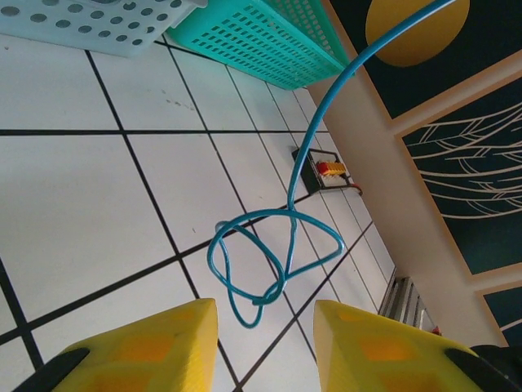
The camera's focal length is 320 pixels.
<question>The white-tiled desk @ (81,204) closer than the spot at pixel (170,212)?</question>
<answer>Yep.</answer>
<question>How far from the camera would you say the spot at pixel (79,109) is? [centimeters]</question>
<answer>21.5 cm.</answer>
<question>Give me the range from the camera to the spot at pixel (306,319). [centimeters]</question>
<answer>32.2 cm.</answer>
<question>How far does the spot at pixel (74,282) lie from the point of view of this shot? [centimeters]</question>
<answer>16.9 cm.</answer>
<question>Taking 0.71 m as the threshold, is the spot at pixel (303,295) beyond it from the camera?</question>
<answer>Nope.</answer>
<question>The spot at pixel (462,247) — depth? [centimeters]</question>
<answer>63.6 cm.</answer>
